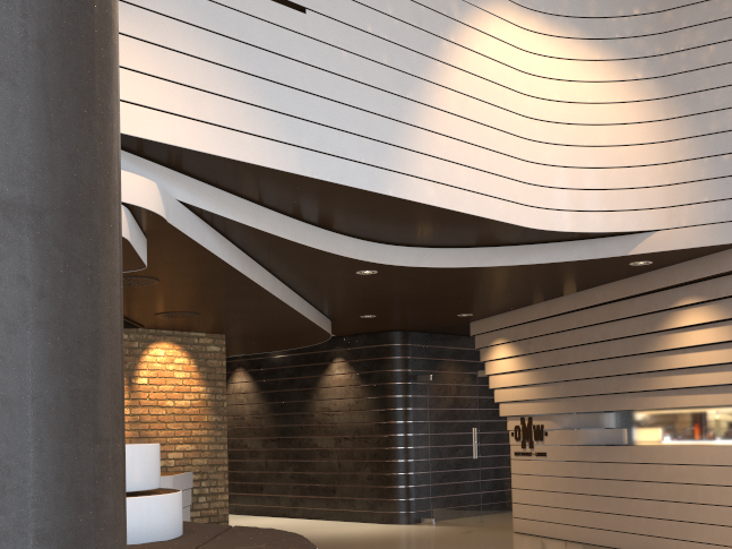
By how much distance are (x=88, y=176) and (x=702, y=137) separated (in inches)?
318

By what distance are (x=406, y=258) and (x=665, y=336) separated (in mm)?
2681

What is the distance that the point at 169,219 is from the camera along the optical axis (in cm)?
581

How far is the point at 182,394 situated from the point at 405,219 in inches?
194

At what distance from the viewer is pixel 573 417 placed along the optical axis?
11.4 m

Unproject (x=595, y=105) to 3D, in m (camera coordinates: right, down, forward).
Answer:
(1.89, -1.37, 8.64)

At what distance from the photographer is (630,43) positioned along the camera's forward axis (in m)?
8.72

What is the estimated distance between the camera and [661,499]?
9.81 m

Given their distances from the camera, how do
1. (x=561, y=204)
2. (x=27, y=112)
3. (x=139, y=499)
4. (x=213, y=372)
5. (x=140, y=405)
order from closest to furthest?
(x=27, y=112) < (x=139, y=499) < (x=561, y=204) < (x=140, y=405) < (x=213, y=372)

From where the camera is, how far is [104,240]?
96 centimetres

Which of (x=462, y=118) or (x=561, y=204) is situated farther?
(x=561, y=204)

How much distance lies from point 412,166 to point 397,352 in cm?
706

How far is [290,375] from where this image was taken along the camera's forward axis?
49.9 feet

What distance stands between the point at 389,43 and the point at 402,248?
2.09 metres

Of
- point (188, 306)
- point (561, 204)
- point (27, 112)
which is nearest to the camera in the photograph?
point (27, 112)

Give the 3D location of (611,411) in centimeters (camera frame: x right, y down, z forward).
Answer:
(275, 154, 1130)

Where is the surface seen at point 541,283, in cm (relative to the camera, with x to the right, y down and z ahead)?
(172, 10, 1002)

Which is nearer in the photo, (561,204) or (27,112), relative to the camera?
(27,112)

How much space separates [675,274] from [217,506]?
591cm

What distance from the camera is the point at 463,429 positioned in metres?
13.4

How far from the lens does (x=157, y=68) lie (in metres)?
5.56

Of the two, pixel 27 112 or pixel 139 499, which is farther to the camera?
pixel 139 499

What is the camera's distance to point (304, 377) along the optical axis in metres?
15.0
